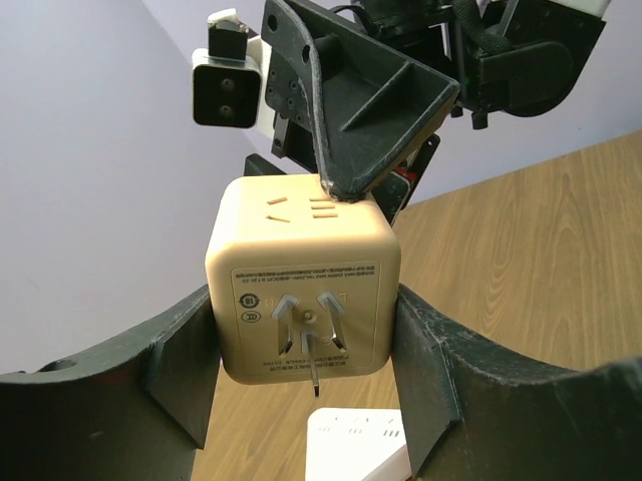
Which sits further from the lens, the white power strip at [355, 445] or the adapter at [302, 265]? Answer in a sentence.
=> The white power strip is more distant.
Hey, how wide's the adapter at [302, 265]? Measure in centimetres. No need to be exact. Tell me briefly.
=> About 6 cm, judging by the image.
